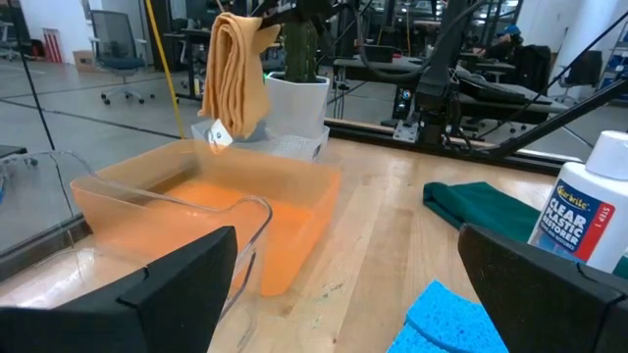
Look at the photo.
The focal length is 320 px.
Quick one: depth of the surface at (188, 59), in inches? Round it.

Approx. 140 inches

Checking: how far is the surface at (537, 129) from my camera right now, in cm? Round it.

Approx. 69 centimeters

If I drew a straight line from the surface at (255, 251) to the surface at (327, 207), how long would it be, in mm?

Approx. 174 millimeters

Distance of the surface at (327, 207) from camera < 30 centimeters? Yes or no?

No

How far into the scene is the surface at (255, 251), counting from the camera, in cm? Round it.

Approx. 22 centimeters

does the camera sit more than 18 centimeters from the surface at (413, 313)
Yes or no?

Yes

